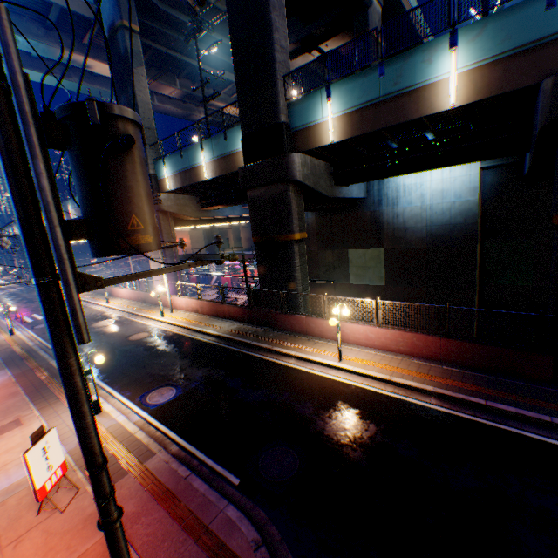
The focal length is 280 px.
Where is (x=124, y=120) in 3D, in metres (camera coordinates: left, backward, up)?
(1.71, -3.08, 1.75)

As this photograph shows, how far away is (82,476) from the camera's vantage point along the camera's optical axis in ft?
23.3

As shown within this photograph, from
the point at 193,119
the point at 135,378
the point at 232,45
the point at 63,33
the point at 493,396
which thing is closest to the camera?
the point at 493,396

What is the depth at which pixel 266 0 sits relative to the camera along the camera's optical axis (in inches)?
532

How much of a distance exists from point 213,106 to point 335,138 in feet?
112

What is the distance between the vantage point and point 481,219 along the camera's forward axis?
19531mm

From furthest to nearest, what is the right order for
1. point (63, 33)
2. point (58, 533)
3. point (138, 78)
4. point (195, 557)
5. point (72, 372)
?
1. point (63, 33)
2. point (138, 78)
3. point (58, 533)
4. point (195, 557)
5. point (72, 372)

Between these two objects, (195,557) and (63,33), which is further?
(63,33)

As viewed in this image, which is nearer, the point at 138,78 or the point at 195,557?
the point at 195,557

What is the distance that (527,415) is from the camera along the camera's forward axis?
24.8ft

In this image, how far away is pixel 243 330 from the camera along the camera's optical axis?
1603 cm

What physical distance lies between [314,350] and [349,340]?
168cm

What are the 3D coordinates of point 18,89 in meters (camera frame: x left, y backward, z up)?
(2.38, -2.55, 1.73)

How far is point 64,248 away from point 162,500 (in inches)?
246

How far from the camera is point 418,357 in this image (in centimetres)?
1102

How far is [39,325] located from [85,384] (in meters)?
25.6

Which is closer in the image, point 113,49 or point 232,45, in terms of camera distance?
point 232,45

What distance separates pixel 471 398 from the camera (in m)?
8.42

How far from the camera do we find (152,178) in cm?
2333

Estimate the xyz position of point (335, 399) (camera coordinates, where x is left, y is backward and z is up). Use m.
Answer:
(-1.89, -9.38, -4.06)

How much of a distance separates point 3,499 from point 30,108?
9.08m

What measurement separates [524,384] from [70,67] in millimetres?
44848

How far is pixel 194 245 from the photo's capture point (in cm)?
6594
